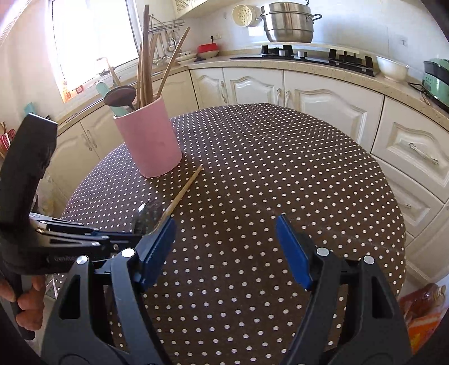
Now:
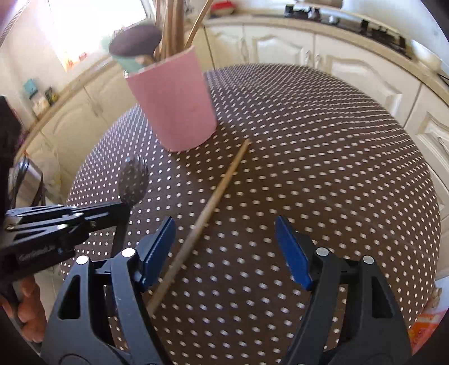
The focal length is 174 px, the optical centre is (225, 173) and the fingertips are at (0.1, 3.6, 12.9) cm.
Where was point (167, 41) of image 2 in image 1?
[141, 97]
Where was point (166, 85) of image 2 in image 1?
[142, 125]
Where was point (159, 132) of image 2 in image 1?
[137, 162]
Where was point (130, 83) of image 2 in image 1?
[117, 122]
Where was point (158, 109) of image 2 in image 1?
[136, 143]
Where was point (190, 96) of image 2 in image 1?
[160, 134]
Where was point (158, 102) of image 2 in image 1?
[136, 138]
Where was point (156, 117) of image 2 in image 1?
[135, 149]
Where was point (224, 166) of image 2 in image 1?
[181, 186]
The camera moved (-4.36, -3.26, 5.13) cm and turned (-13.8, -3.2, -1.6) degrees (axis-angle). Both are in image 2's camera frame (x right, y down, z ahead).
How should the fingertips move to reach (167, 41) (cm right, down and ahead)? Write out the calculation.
Same point in image 1: (141, 97)
Lens distortion: too large to triangulate
Depth by eye: about 11.1 cm
Right of the camera: about -5.0 cm
Down from the camera: about -11.3 cm
From the fingertips = (right, down, depth) - fingertips = (-5.0, -11.3, 11.1) - (0.1, 3.6, 12.9) = (-5.1, -14.9, -1.8) cm
Is that point where the fingertips would close? no
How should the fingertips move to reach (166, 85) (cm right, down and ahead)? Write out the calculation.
Same point in image 1: (142, 125)
Lens distortion: too large to triangulate
Depth by eye: about 13.7 cm
Right of the camera: about -5.4 cm
Down from the camera: about -8.0 cm
From the fingertips = (right, down, depth) - fingertips = (-5.4, -8.0, 13.7) - (0.1, 3.6, 12.9) = (-5.5, -11.6, 0.8) cm
Is that point where the fingertips would close? no
